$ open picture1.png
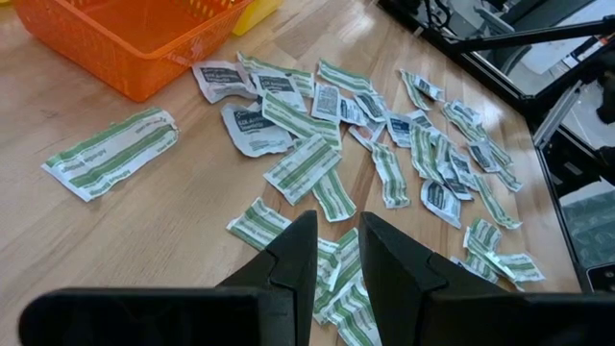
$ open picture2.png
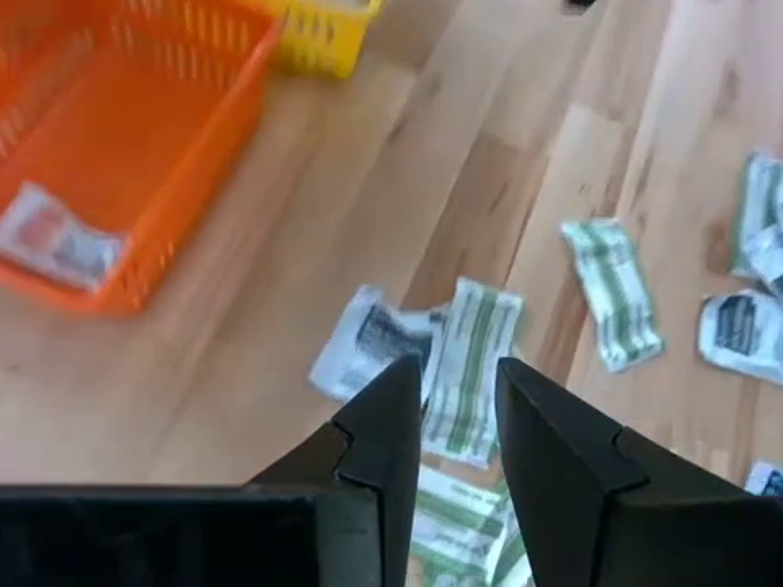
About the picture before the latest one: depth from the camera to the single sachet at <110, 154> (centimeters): 20.3
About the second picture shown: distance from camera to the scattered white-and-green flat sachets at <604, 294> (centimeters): 27.2
